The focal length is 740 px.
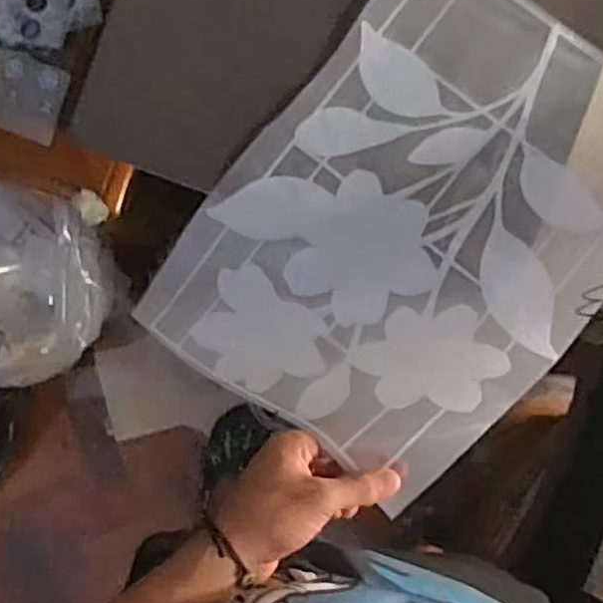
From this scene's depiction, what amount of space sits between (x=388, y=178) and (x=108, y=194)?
0.416 m

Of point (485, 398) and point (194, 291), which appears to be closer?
point (485, 398)

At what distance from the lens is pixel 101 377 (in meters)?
1.425

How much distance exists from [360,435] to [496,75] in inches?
11.89

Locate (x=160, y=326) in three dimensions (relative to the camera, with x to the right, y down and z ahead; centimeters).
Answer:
(-11.6, 2.1, 60.6)

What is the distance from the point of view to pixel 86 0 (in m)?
0.909

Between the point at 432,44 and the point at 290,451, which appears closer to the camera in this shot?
the point at 290,451

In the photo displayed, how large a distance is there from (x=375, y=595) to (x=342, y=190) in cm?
31.1

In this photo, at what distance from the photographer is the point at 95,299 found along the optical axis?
1.135 meters

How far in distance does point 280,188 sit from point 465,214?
0.481 ft

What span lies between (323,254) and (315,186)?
5.4 cm

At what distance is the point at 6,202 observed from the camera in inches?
45.29

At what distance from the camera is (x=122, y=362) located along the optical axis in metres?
1.426

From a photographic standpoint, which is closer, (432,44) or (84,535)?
(432,44)

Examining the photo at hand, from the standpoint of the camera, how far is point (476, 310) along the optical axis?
1.946 feet

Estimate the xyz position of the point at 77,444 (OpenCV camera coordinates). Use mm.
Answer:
(-444, 282, 1422)

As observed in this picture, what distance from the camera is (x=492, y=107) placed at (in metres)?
0.608

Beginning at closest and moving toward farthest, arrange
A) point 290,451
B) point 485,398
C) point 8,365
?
point 290,451
point 485,398
point 8,365

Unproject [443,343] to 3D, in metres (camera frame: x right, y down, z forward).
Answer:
(0.109, 0.033, 0.583)

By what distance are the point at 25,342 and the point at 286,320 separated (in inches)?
22.80

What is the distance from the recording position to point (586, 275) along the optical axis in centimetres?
58.9

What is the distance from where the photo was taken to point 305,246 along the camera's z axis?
608 mm

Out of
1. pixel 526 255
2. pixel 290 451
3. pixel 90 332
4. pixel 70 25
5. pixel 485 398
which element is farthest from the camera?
pixel 90 332
